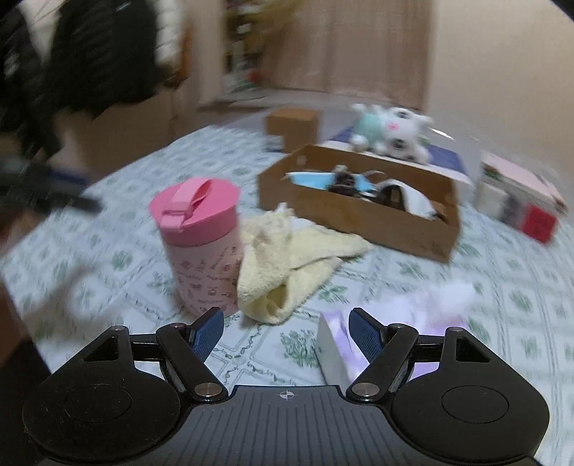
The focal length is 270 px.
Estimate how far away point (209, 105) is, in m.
1.620
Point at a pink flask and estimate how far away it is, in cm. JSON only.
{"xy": [201, 247], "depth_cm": 23.4}
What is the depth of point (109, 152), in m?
1.210
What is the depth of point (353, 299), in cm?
31.5
